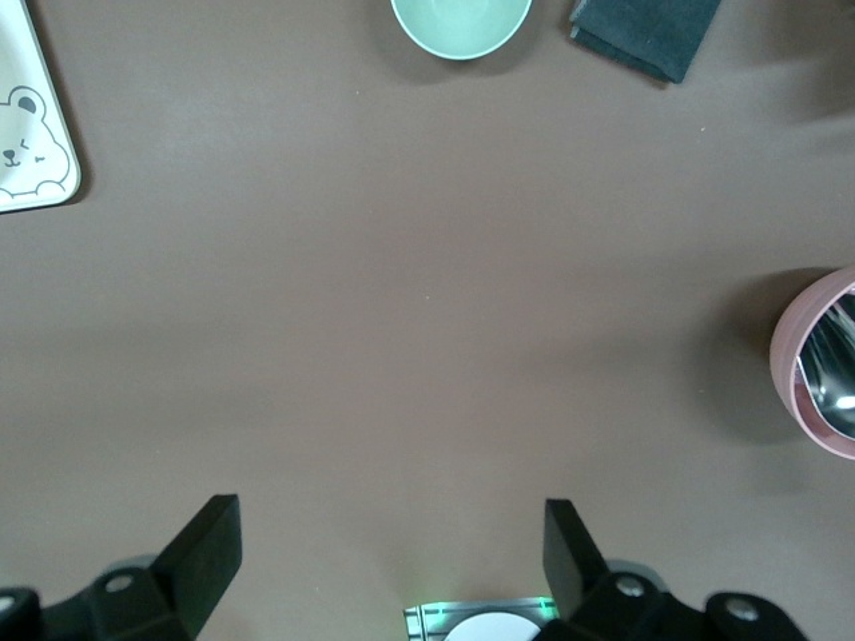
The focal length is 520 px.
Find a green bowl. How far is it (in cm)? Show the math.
Location: (458, 30)
Endpoints: (404, 30), (516, 30)
Size in the image = 516 - 404 = 112 px
Actual size ~ 9.6 cm
Distance from the camera = focal length * actual size / size in the image = 520 * 9.6 / 112 = 44.6 cm
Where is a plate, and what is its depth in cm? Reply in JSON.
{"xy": [40, 167], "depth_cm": 51.9}
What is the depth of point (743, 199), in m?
0.512
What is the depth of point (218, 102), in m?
0.500
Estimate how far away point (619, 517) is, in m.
0.622
